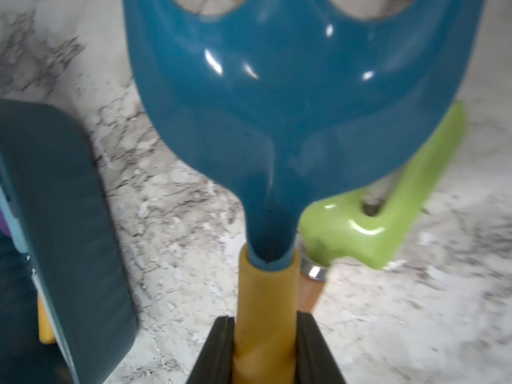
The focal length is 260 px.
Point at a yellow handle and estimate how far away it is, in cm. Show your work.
Location: (263, 357)
Edge pixels: (235, 330), (295, 333)
Apparent size = sqrt((295 - 235)^2 + (333 - 330)^2) = 60 px
Physical size ≈ 1.6 cm
Distance = focal length * physical size / apparent size = 260 * 1.6 / 60 = 6.9 cm
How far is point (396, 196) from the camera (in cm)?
13.2
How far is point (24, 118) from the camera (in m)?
0.173
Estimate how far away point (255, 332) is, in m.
0.066
